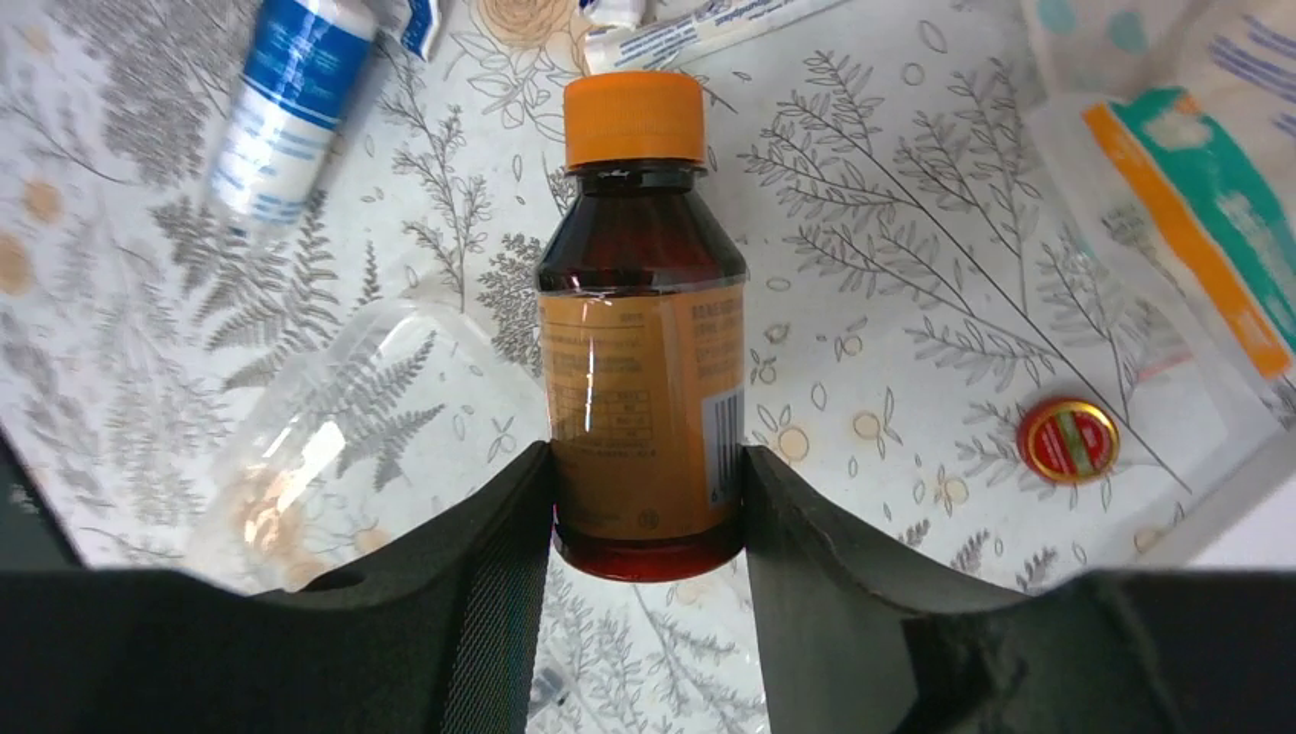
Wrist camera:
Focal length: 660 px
width of the amber bottle?
A. 2.5 inches
B. 1.6 inches
Answer: B
Let me know the depth of the amber bottle.
A. 4.8 inches
B. 3.1 inches
Answer: A
The amber bottle, length end to end?
A. 3.8 inches
B. 2.1 inches
Answer: A
